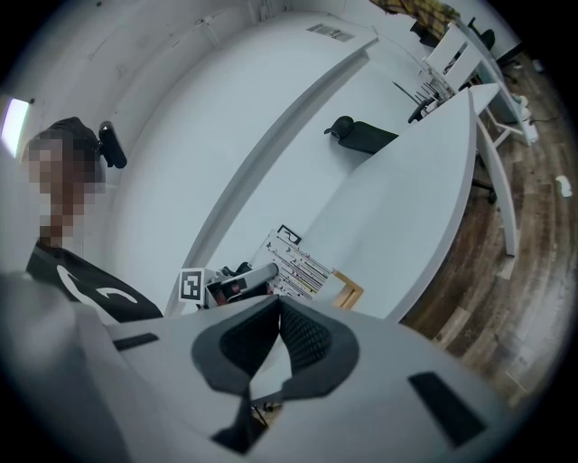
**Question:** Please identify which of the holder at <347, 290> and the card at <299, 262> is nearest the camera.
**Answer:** the holder

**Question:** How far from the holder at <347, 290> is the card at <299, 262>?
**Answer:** 9.7 centimeters

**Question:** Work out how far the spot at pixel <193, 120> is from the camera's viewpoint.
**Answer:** 88.9 centimeters

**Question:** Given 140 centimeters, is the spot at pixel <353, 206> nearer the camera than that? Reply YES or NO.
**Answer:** YES

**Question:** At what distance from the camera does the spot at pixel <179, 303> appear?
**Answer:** 126.4 centimeters

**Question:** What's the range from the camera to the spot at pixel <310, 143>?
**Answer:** 100.7 centimeters

